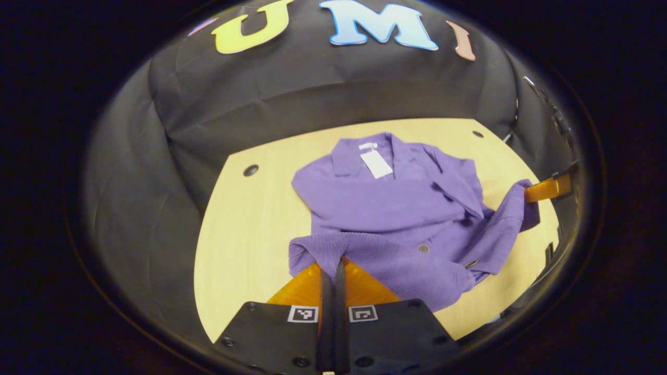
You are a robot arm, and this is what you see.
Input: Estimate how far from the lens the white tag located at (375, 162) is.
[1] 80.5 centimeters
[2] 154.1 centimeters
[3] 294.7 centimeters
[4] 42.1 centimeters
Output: 4
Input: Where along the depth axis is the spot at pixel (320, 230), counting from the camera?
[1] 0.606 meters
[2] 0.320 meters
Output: 2
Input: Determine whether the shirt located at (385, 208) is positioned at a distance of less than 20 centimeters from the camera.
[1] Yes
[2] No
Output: 2
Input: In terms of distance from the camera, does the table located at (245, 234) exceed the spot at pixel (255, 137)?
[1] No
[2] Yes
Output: 1
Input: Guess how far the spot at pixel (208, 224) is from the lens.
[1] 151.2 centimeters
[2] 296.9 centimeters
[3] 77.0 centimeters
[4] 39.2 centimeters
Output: 4
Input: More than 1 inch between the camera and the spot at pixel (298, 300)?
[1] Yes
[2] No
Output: 1
